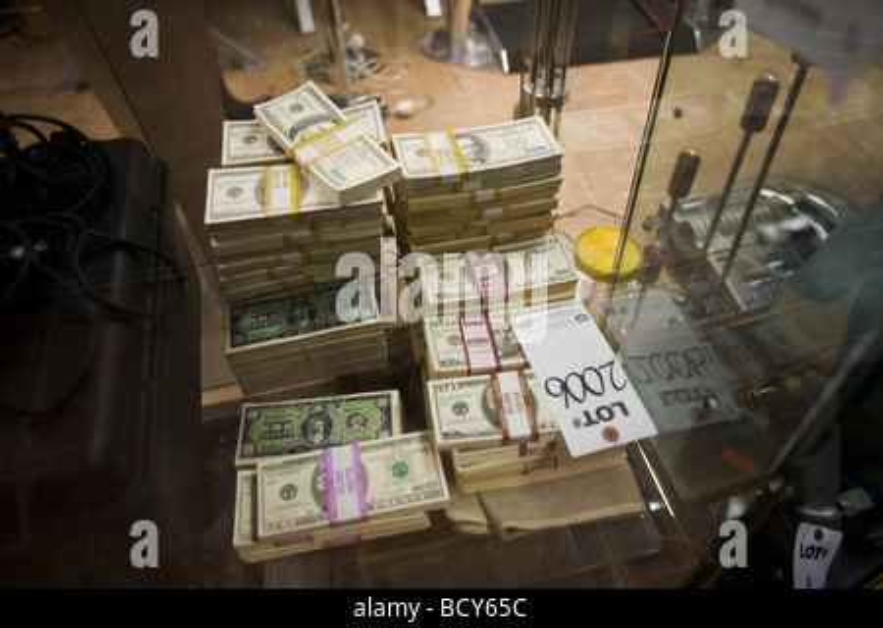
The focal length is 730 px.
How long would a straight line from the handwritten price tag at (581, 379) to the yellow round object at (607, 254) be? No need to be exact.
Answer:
approximately 23 cm
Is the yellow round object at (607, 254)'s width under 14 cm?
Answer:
yep
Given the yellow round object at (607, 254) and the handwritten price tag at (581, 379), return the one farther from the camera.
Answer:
the yellow round object
